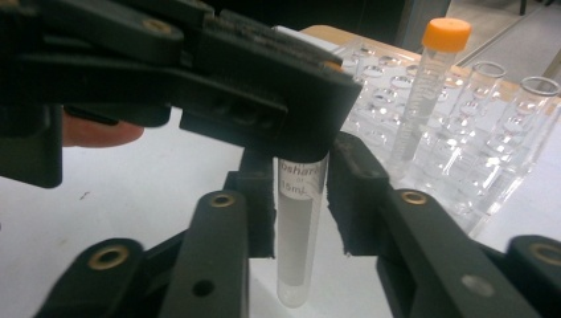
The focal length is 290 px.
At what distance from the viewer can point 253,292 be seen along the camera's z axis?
17.0 cm

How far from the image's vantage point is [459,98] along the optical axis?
181 mm

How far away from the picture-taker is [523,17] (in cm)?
245.4

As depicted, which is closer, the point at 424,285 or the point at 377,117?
the point at 424,285

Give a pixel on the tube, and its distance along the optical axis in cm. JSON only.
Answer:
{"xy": [299, 224], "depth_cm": 10.3}

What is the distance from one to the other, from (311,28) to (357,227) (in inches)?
20.44

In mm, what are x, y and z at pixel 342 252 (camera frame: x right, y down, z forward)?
(40, 61, 188)

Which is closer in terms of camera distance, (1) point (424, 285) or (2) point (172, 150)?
(1) point (424, 285)

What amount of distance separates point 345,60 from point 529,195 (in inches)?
6.93

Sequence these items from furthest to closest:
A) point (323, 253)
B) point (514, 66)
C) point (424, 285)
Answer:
1. point (514, 66)
2. point (323, 253)
3. point (424, 285)

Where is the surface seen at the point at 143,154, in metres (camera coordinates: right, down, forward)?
(-0.124, -0.004, 0.259)

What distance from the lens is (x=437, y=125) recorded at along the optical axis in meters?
0.175

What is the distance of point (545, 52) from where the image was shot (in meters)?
1.972

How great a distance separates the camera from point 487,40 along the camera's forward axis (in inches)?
83.22

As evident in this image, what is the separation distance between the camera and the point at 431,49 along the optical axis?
0.149m

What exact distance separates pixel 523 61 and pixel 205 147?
2404mm

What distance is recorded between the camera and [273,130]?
69 millimetres

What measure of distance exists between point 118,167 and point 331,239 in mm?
188
